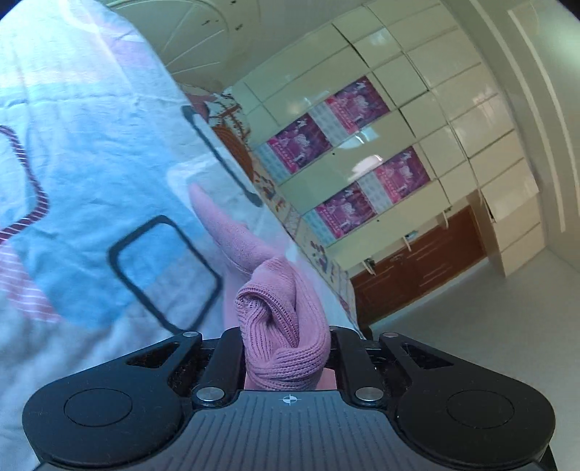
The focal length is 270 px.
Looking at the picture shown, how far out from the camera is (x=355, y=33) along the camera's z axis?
67.76 inches

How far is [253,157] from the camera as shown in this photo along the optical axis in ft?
5.979

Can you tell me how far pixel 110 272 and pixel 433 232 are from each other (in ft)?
11.069

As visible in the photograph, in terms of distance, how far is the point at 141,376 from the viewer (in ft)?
0.201

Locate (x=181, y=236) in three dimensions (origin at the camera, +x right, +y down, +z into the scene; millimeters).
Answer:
(-95, -13, 225)

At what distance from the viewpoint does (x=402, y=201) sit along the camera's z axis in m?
2.391

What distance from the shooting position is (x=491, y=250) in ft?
9.033

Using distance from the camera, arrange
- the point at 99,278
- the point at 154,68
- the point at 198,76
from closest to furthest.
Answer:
the point at 99,278 < the point at 154,68 < the point at 198,76

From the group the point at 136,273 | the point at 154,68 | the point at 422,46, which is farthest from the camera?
the point at 422,46

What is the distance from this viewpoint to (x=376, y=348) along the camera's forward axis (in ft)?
0.294

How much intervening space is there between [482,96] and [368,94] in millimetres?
1201

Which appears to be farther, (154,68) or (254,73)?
(254,73)

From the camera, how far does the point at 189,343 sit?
0.086m

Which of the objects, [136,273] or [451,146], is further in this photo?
[451,146]

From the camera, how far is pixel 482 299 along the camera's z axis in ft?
8.831

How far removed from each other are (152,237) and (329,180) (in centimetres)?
230.6

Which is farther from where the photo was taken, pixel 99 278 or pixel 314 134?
pixel 314 134

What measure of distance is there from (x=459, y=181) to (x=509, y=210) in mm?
805

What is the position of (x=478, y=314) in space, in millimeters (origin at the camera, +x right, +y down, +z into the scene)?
(2208, 748, 2579)

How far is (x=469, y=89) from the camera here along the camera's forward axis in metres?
1.800

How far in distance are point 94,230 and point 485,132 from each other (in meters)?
2.959

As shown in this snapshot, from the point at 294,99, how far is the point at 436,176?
148.0cm

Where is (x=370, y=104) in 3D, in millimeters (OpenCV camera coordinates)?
(686, -1267, 2026)
